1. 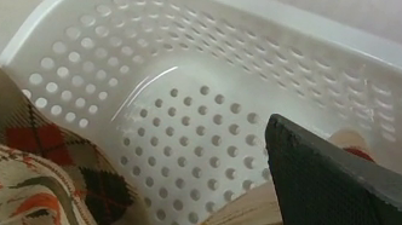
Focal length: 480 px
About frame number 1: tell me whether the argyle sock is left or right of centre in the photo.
left
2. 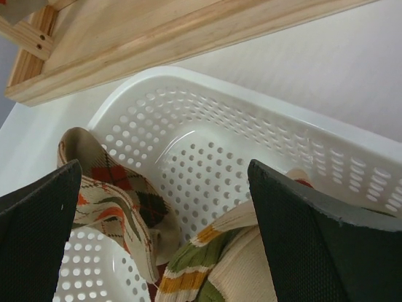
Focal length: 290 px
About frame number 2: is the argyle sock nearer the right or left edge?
left
